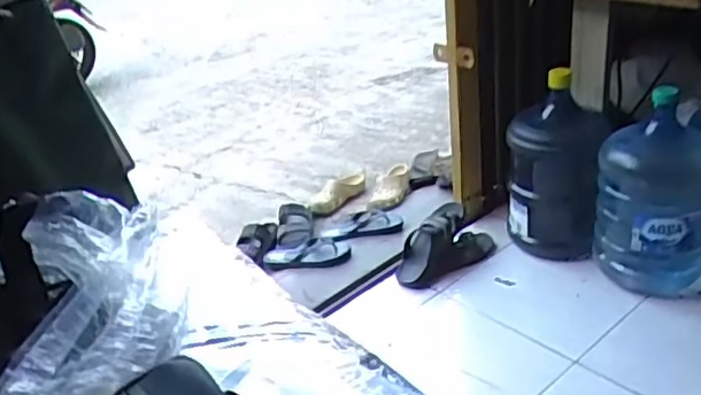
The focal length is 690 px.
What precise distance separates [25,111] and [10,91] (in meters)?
0.045

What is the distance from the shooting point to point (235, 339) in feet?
2.617

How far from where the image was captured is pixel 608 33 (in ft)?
5.392

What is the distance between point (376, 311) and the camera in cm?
177.0

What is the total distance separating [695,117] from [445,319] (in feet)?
2.688

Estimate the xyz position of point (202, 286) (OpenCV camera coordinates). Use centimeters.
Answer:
(-18.3, 11.1, 85.2)

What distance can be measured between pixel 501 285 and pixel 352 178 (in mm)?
884

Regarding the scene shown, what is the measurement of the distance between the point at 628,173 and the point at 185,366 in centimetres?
133.7

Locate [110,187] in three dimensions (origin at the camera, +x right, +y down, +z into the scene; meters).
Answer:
(-0.419, -0.017, 1.200)

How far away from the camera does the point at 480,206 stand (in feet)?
7.082

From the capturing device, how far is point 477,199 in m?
2.126

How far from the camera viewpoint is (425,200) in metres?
2.264

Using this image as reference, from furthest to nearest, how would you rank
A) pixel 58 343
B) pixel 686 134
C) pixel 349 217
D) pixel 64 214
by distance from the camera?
1. pixel 349 217
2. pixel 686 134
3. pixel 64 214
4. pixel 58 343

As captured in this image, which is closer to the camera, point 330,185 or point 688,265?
point 688,265

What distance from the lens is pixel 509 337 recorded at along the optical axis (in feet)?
5.354

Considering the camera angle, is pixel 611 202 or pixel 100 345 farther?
pixel 611 202

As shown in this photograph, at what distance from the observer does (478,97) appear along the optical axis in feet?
5.846

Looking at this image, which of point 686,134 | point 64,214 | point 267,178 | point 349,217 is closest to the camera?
point 64,214

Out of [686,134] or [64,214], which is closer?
[64,214]

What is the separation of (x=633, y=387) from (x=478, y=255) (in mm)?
579

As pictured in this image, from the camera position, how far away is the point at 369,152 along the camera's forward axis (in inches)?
111.32

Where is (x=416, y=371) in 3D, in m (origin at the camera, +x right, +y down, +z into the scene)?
(0.152, 0.402, 1.582)

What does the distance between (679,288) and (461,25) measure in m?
0.799
